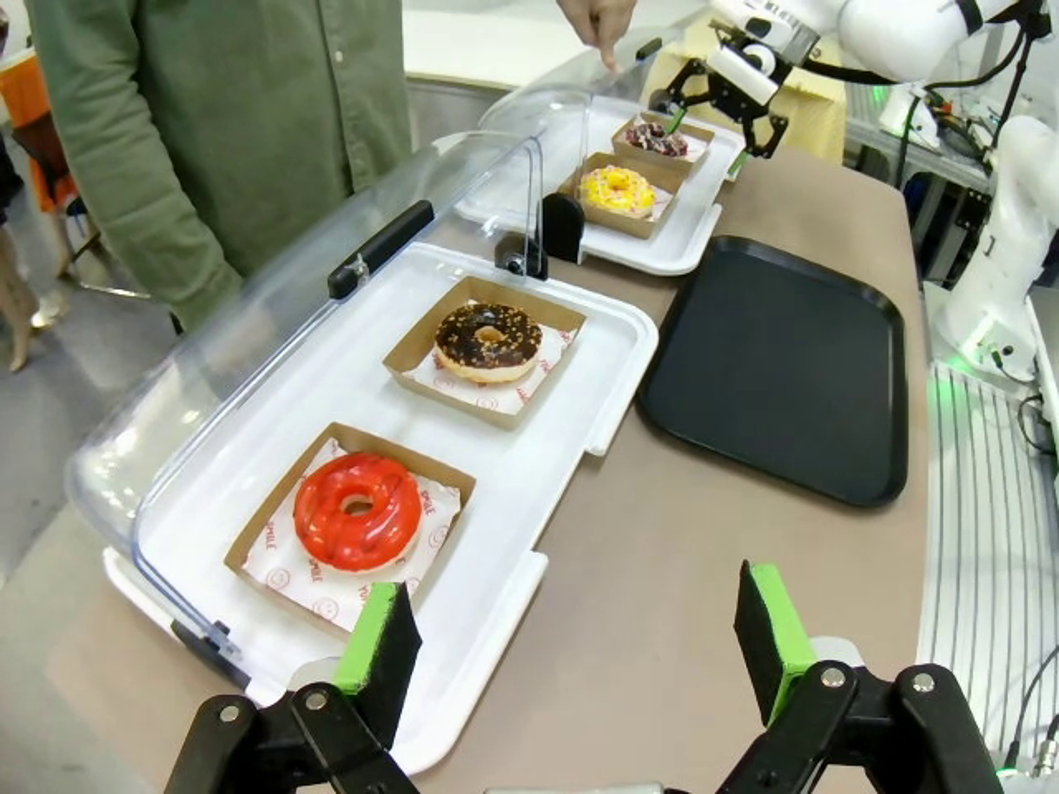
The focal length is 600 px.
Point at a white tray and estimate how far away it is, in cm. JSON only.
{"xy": [333, 379], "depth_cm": 52.3}
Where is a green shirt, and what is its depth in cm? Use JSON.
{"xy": [219, 123], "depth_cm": 46.7}
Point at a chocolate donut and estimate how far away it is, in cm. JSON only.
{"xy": [487, 343], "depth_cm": 51.6}
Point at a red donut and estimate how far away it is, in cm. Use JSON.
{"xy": [366, 541], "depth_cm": 38.7}
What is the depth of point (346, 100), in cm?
54.6
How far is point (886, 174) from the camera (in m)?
1.512
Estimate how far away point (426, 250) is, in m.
0.631
